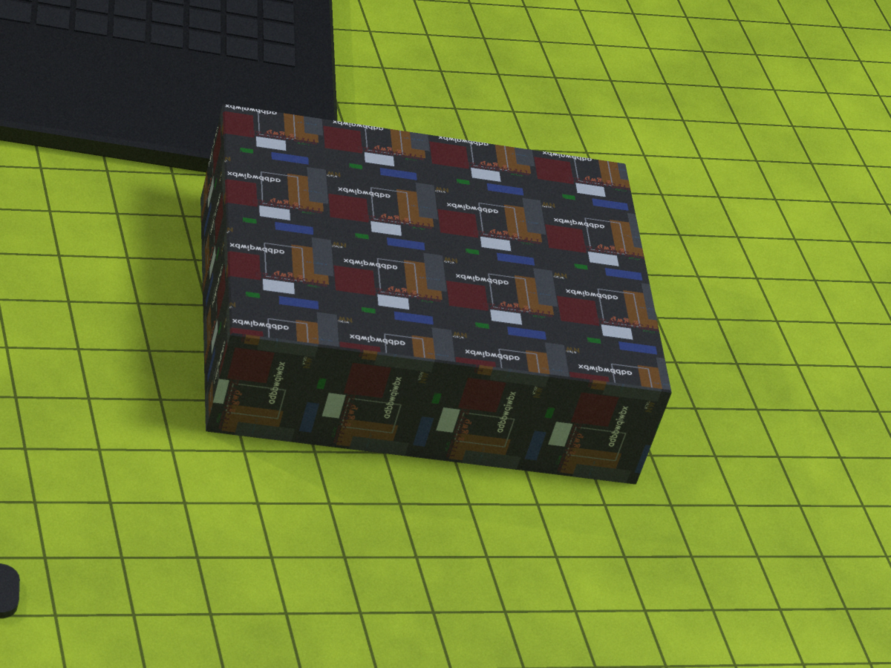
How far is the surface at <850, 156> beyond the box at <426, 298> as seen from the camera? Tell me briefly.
About 0.27 m.
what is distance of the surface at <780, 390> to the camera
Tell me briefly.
Somewhere near 1.37 m.
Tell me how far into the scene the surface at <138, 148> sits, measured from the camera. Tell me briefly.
About 1.38 m from the camera.
